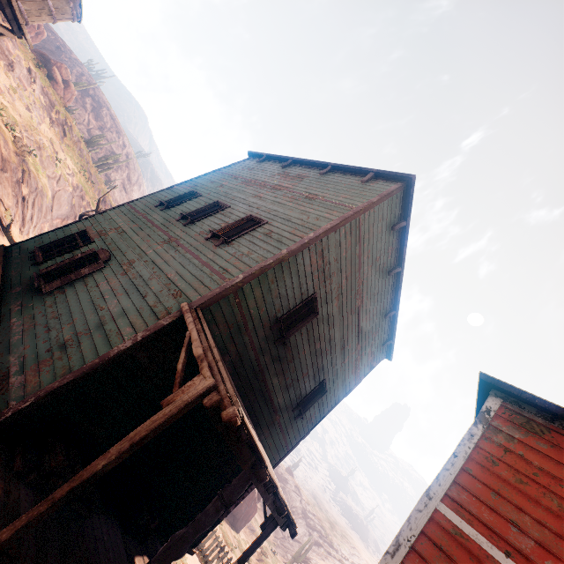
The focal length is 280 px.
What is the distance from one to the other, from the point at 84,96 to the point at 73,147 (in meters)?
36.0

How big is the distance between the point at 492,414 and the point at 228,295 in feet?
15.8

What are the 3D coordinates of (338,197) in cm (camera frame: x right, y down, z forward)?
(165, -245, 820)

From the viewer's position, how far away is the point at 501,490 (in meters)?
3.54

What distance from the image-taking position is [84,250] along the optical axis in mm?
8109

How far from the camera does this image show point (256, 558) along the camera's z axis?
26.8 metres

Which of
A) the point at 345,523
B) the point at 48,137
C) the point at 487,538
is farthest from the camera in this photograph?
the point at 345,523

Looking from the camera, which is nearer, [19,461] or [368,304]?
[19,461]

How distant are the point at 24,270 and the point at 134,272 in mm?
3729

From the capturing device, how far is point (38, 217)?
20.3 meters

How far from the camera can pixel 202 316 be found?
5086mm

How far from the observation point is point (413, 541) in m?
3.35

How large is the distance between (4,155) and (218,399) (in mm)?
21372

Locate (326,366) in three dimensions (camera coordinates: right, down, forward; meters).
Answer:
(1.53, 2.89, 9.68)

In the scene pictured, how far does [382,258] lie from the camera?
30.1 feet

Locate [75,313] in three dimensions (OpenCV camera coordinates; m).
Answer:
(-4.21, 0.64, 5.74)

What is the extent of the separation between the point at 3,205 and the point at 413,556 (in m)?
21.0

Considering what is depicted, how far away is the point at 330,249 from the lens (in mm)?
7234

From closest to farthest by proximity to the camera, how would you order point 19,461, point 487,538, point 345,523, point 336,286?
1. point 487,538
2. point 19,461
3. point 336,286
4. point 345,523

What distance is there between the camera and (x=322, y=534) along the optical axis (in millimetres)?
50094

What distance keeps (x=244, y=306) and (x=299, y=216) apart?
3040 millimetres

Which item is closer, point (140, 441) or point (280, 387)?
point (140, 441)
